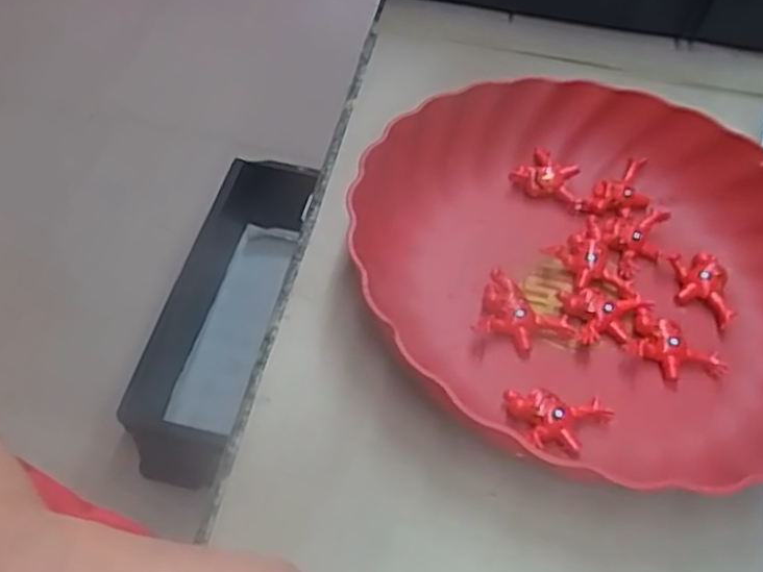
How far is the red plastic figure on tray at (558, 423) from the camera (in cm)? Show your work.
Edges: (503, 398), (613, 415)
True size ≈ 5.0 cm
Apparent size = √((613 − 503)² + (415 − 398)²) = 111 px
Focal length ≈ 750 px
Depth = focal length × true size ÷ apparent size = 750 × 5.0 ÷ 111 = 33.8 cm
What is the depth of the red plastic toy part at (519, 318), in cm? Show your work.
Edges: (490, 274), (573, 340)
True size ≈ 5.3 cm
Apparent size = √((573 − 490)² + (340 − 274)²) = 106 px
Depth = focal length × true size ÷ apparent size = 750 × 5.3 ÷ 106 = 37.5 cm
